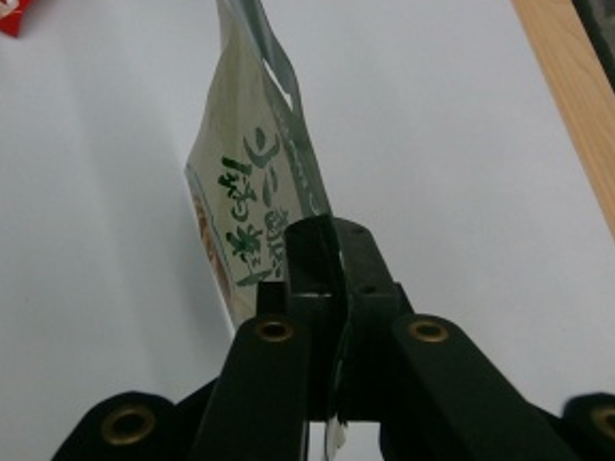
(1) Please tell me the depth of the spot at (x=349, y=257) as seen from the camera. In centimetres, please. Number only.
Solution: 9.3
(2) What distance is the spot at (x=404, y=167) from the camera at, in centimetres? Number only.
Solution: 32.7
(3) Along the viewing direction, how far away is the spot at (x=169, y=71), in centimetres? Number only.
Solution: 29.8
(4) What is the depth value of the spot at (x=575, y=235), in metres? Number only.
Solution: 0.351
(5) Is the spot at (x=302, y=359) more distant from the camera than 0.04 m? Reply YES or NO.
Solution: YES
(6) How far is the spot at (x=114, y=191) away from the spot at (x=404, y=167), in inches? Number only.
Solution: 7.6
